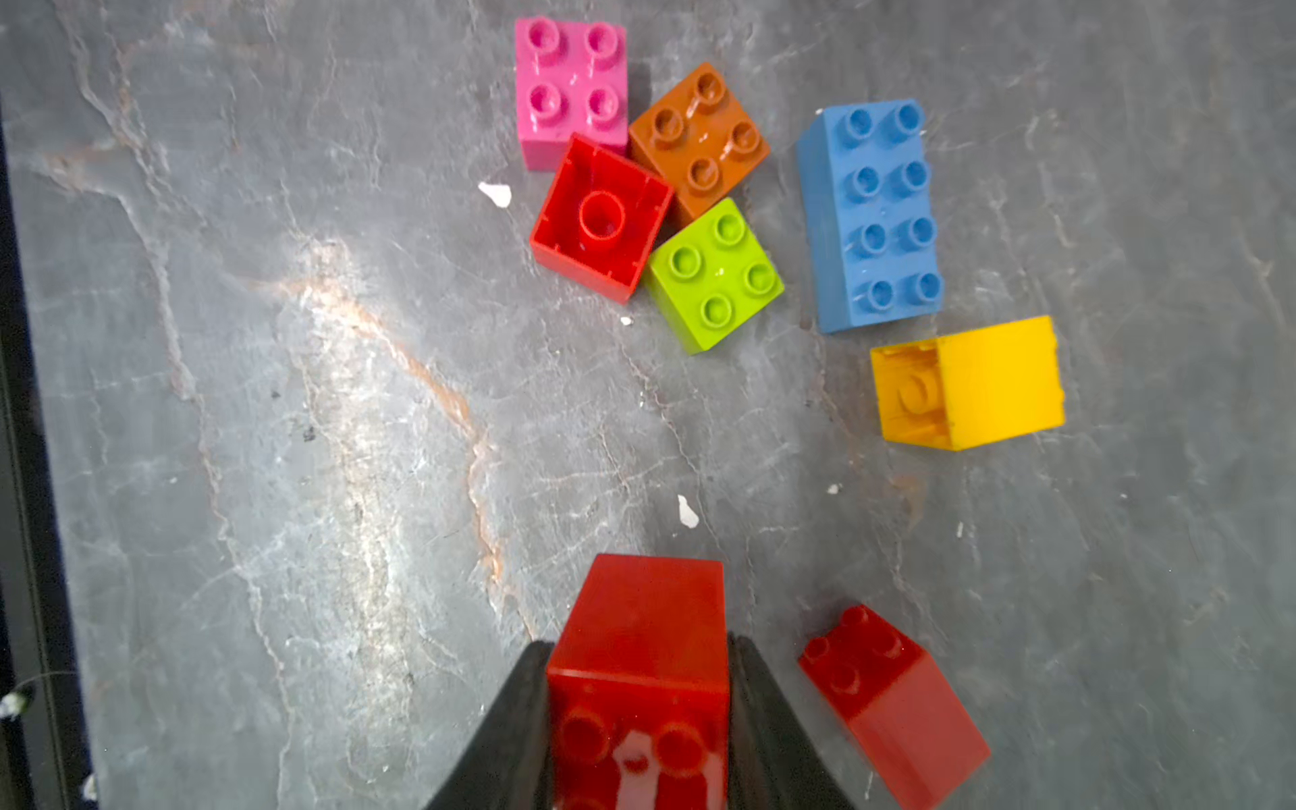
- If y grows downward from the top of the photo, does the yellow brick at (969, 389) have a smaller y than the blue brick at (866, 173)?
A) no
B) yes
- A)
- In a left-to-right mirrored copy of this picture, which half holds the yellow brick at (969, 389): right or left?
A) left
B) right
- A)
- Along the image's horizontal, which way should someone push the pink brick at (574, 96) to move it toward the blue brick at (866, 173), left or right?
A) left
B) right
- B)
- With pixel rows counted downward from the top edge, which has the larger row number, the yellow brick at (969, 389) or the blue brick at (866, 173)?
A) the yellow brick
B) the blue brick
- A)
